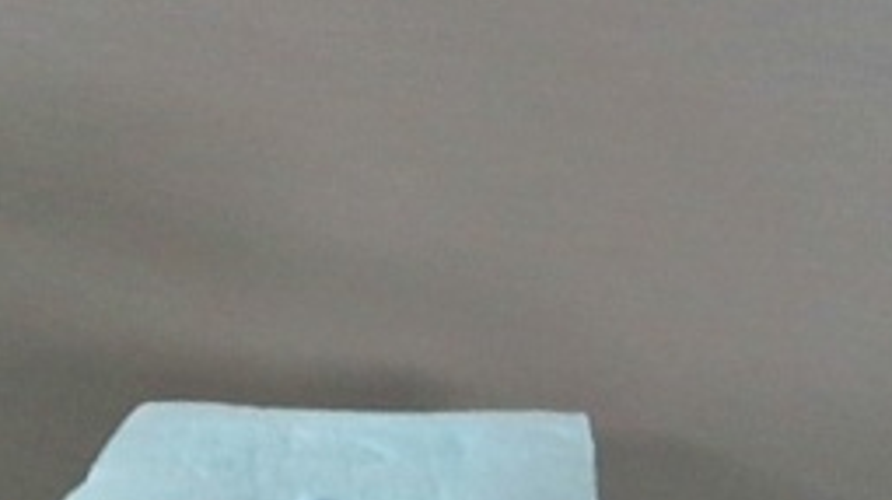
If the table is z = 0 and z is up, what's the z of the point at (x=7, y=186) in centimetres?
Roughly 0.0 centimetres
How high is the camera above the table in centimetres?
Roughly 21.9 centimetres
